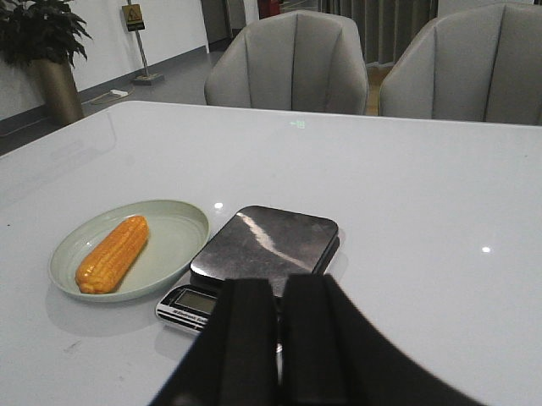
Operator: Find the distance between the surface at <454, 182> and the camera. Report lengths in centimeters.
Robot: 62.6 centimeters
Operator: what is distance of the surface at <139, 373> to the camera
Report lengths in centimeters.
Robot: 39.1 centimeters
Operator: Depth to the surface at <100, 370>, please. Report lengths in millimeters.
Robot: 399 millimeters
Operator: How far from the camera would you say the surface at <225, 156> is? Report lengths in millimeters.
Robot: 785 millimeters
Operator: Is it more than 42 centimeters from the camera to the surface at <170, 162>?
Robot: yes
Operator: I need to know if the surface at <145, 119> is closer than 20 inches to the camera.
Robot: no
